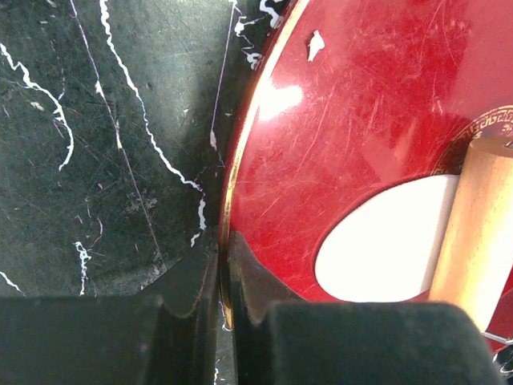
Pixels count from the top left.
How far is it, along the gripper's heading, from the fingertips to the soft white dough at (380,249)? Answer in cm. 1.3 cm.
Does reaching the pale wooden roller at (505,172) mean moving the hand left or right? Right.
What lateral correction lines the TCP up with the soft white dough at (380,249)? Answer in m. 0.082 m to the right.
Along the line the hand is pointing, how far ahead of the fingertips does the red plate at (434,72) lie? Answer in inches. 1.8 in.
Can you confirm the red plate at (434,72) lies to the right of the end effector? Yes.
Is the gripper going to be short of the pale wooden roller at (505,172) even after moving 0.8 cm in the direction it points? Yes.
